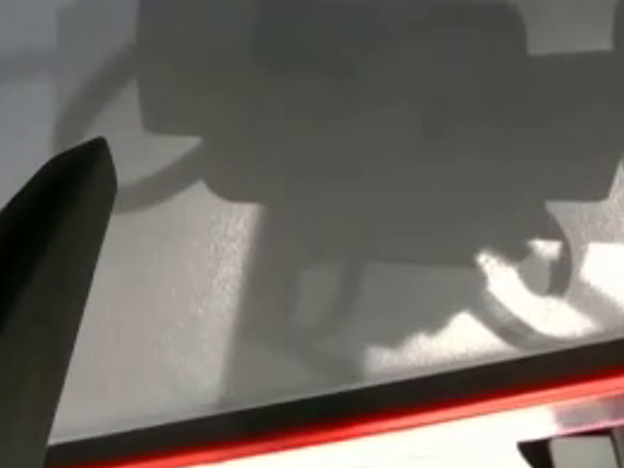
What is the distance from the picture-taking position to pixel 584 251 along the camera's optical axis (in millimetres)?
160

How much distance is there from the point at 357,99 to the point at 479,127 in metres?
0.025

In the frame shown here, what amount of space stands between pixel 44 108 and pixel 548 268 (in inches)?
4.33

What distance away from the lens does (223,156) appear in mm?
163

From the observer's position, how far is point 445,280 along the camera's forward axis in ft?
0.542

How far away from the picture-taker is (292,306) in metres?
0.171

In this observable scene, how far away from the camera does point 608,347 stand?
0.168 m

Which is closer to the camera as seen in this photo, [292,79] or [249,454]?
[292,79]

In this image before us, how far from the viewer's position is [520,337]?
16.7 centimetres

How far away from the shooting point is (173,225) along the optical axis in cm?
16.9

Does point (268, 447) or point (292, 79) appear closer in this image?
point (292, 79)

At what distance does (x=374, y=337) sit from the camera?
0.170 meters

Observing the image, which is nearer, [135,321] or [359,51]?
[359,51]

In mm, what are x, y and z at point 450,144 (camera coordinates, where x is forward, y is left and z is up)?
(158, -28, 18)

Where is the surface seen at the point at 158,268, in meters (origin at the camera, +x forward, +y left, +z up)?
(0.172, 0.033, -0.008)

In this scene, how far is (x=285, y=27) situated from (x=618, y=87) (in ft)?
0.219

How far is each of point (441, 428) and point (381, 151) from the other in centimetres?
6.5

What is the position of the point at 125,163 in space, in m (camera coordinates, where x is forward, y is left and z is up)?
(0.166, 0.039, 0.015)

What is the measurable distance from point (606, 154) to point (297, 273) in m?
0.068

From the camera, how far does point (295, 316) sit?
6.73 inches
